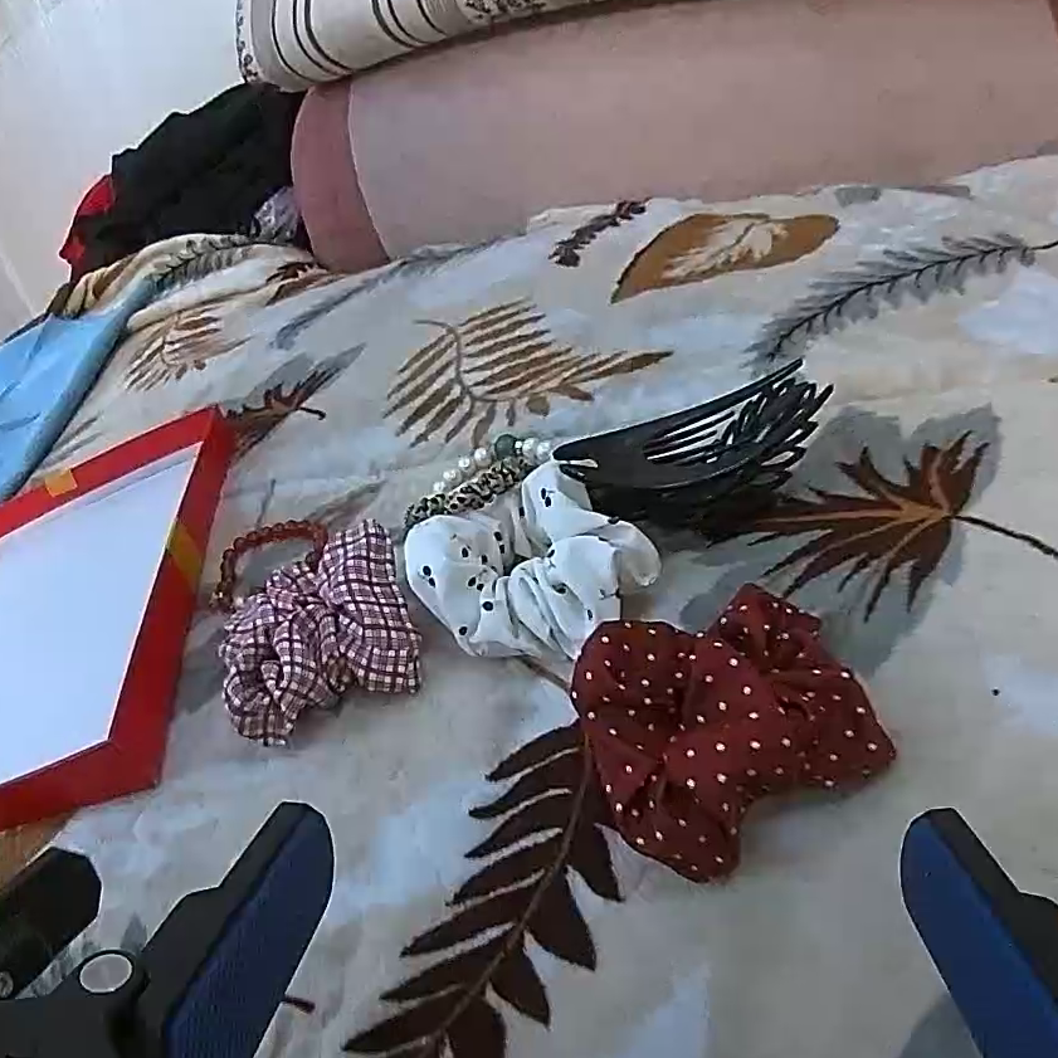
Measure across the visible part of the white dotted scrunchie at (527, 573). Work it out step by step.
Physical size ≈ 6.6 cm
Opposite edges: (448, 632), (589, 506)
Size in pixels = √((589 - 448)² + (632 - 506)²) = 189 px
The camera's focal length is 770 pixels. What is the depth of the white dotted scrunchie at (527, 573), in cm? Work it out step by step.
Depth = focal length × physical size / size in pixels = 770 × 6.6 / 189 = 26.9 cm
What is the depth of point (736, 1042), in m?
0.166
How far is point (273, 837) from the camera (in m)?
0.098
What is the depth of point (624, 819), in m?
0.191
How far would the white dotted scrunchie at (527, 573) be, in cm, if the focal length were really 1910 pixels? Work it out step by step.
Depth = focal length × physical size / size in pixels = 1910 × 6.6 / 189 = 66.7 cm
